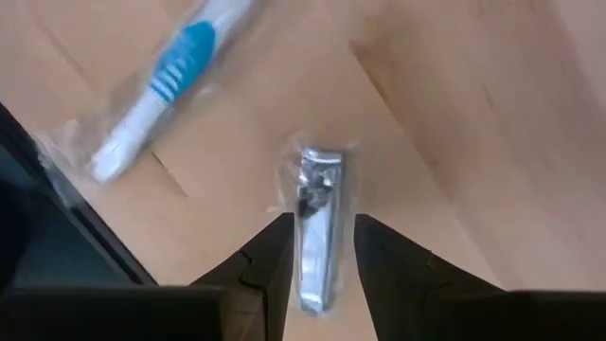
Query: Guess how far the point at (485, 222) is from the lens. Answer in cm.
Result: 10.5
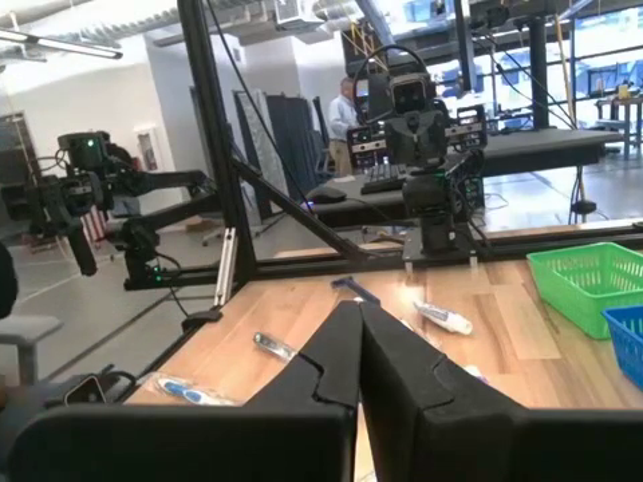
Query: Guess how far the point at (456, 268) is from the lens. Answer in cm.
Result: 71.5
